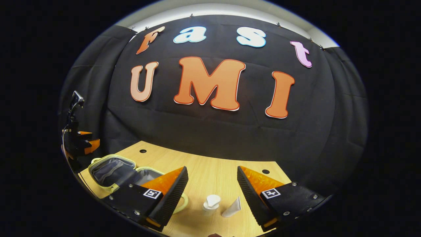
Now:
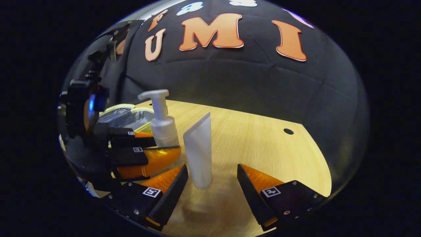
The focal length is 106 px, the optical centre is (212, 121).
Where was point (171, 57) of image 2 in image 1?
[163, 105]
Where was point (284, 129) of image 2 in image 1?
[262, 171]
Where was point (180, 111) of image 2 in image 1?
[177, 162]
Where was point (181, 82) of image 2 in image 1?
[173, 134]
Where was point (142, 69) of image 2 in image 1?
[127, 107]
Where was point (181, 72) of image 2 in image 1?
[174, 124]
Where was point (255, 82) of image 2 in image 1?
[242, 139]
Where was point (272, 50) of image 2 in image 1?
[261, 112]
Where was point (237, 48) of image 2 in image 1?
[233, 111]
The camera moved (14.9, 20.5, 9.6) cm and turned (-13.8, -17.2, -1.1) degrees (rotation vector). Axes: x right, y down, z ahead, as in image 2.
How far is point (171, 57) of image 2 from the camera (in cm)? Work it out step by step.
Same point in image 1: (163, 105)
Lens distortion: too large to triangulate
Estimated depth ≈ 52.4 cm
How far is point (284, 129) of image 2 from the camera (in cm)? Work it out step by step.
Same point in image 1: (262, 171)
Lens distortion: too large to triangulate
Estimated depth ≈ 42.3 cm
